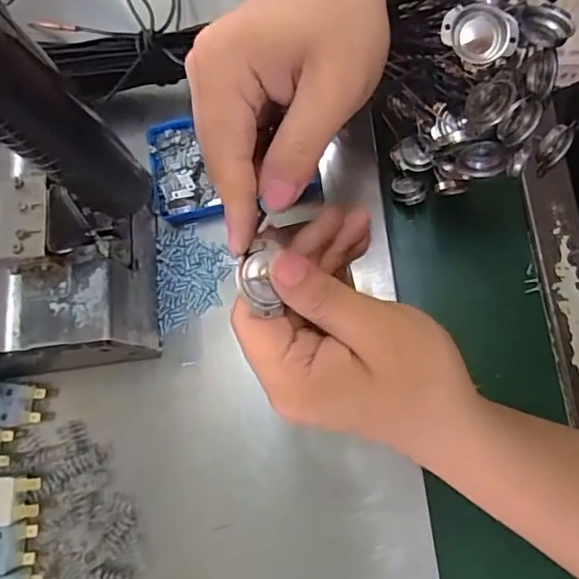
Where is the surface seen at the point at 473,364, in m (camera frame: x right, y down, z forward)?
(0.126, 0.050, 0.361)

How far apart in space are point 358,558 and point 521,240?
23.6 centimetres

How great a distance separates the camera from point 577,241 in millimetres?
364

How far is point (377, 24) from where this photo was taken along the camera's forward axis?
22.0 centimetres

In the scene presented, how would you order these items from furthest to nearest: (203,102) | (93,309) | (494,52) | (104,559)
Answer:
(104,559) → (93,309) → (494,52) → (203,102)

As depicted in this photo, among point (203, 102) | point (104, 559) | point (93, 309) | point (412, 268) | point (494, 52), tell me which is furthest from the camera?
point (412, 268)

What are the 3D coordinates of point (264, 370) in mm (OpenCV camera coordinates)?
(-10, 34, 234)

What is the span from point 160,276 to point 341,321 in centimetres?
17.9

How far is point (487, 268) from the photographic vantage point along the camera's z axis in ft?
1.223

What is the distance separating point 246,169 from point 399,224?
19.4 centimetres

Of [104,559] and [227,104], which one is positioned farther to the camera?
[104,559]

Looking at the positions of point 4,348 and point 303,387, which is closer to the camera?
point 303,387

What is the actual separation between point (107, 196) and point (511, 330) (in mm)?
269

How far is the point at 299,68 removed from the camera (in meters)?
0.213

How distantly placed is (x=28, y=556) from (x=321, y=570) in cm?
17.5

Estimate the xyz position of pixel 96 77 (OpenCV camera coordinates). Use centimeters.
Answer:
(-12.9, -14.4, 36.6)

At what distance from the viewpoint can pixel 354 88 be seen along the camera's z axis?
21.7cm

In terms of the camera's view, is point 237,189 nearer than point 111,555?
Yes

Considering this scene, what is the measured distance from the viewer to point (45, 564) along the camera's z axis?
13.74 inches

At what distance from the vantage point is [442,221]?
15.13 inches

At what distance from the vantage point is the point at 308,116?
0.216 meters

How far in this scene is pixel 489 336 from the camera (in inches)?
14.33
